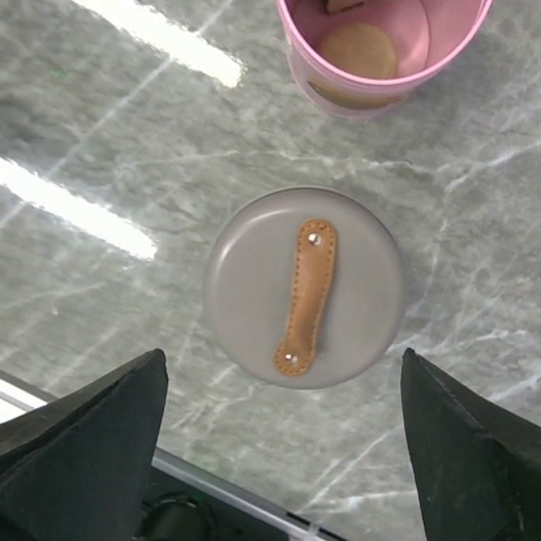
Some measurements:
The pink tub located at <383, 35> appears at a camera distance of 0.37 m.
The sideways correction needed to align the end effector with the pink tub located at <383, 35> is 0.06 m right.
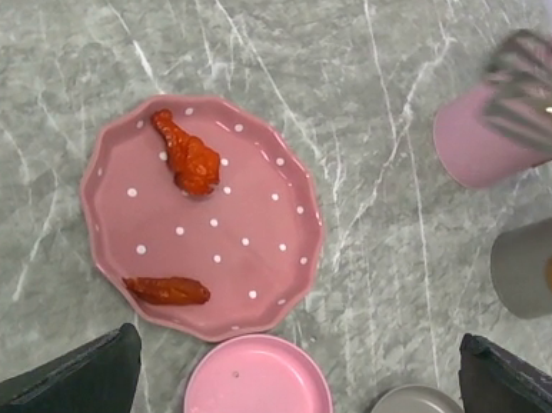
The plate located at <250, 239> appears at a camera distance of 0.46 m.
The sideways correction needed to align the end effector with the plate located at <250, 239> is 0.05 m left.
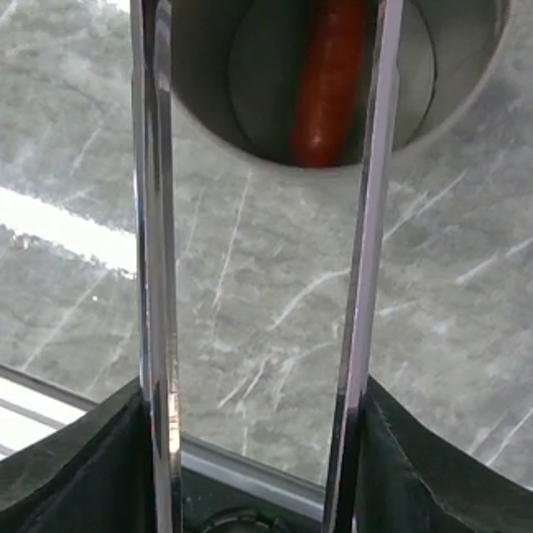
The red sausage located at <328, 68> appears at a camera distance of 0.31 m.
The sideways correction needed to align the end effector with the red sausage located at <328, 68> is 0.03 m right.
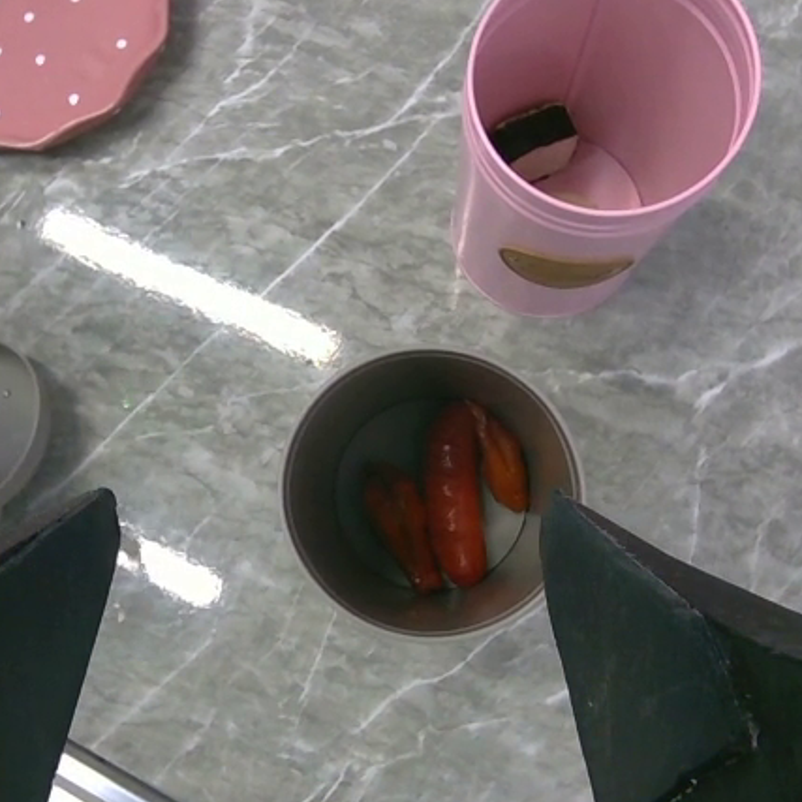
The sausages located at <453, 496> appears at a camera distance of 0.38 m.
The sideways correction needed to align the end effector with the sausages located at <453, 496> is 0.06 m right.
